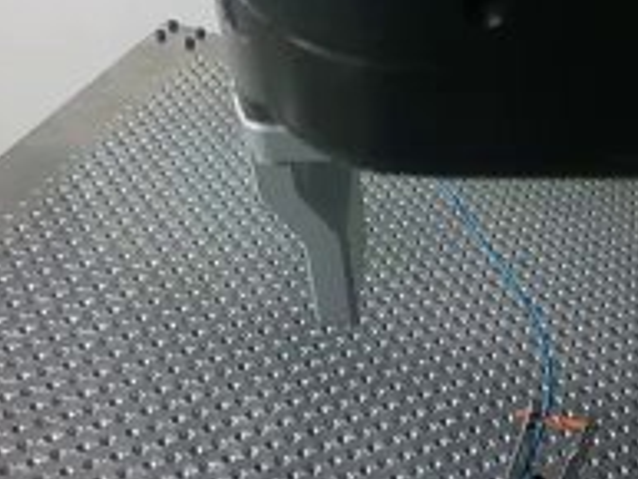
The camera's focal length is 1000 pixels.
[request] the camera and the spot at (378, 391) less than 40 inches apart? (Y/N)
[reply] Y
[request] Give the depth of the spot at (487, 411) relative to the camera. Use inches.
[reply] ~26.4 inches
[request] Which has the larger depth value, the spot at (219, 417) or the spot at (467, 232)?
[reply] The spot at (467, 232)
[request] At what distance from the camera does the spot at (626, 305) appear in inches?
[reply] ~31.1 inches
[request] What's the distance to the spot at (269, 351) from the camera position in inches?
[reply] ~27.5 inches
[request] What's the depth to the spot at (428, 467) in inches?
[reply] ~24.6 inches
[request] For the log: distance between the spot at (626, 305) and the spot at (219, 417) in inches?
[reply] ~13.7 inches
